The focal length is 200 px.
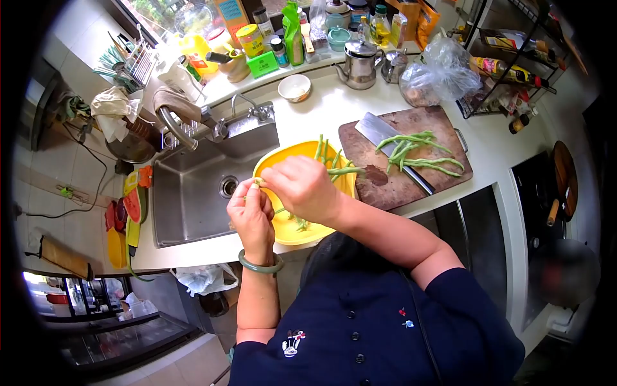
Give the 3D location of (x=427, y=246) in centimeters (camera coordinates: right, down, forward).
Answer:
(18.0, 9.7, 27.0)

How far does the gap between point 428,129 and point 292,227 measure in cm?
51.9

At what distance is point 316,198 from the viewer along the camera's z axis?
0.25 m

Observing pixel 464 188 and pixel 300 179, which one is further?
pixel 464 188

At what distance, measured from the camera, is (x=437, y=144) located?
51.8cm

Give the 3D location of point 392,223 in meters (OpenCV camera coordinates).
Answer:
(0.117, 0.056, 0.279)

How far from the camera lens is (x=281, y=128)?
0.68 meters

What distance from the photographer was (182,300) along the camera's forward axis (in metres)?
1.31

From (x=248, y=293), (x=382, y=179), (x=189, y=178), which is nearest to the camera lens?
(x=248, y=293)

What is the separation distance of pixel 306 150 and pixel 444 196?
1.502 feet

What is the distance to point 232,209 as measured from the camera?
264mm

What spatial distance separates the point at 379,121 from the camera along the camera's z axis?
1.850ft

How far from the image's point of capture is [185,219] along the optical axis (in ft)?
2.81

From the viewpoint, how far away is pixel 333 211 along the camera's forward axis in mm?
272

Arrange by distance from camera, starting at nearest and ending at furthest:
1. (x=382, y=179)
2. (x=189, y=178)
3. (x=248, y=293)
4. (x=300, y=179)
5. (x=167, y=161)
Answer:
1. (x=300, y=179)
2. (x=248, y=293)
3. (x=382, y=179)
4. (x=189, y=178)
5. (x=167, y=161)

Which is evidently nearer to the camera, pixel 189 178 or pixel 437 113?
pixel 437 113

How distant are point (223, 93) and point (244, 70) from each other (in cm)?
11.6

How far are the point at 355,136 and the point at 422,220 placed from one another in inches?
57.59

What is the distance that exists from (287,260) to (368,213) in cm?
124.5

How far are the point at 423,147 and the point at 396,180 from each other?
0.468 feet

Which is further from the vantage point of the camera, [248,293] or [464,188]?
[464,188]

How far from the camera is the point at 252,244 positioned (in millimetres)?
263

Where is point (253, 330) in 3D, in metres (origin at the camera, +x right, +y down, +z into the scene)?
(-0.111, 0.264, 0.278)
